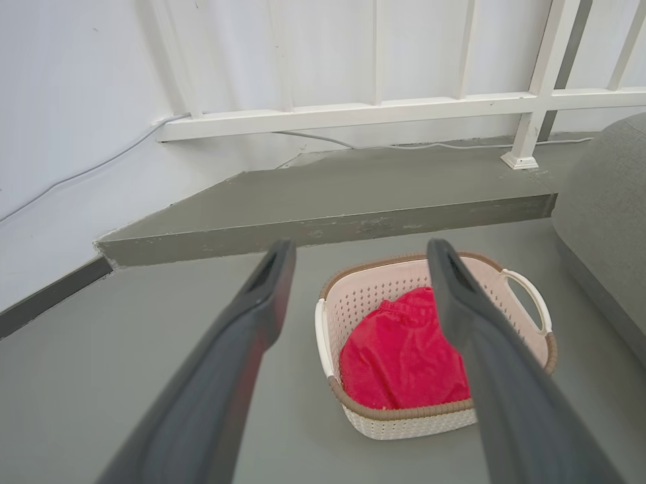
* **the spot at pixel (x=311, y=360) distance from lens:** 21.6 inches
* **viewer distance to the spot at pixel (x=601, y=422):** 16.6 inches
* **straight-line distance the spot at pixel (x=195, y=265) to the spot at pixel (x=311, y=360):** 14.1 inches
